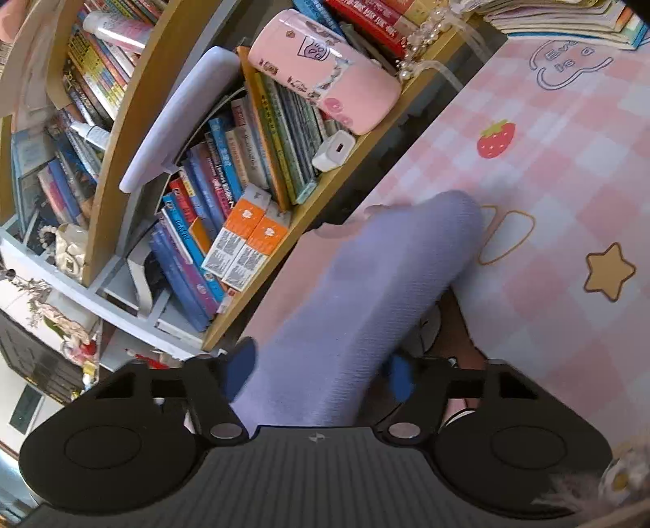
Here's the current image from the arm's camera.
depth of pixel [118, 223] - 50.8 centimeters.
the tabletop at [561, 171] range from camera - 11.8 centimeters.
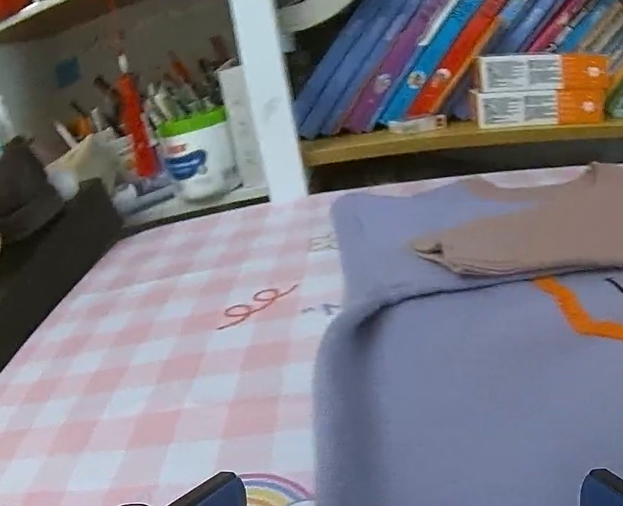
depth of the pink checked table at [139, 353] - 33.0 centimeters.
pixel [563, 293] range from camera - 27.5 centimeters.
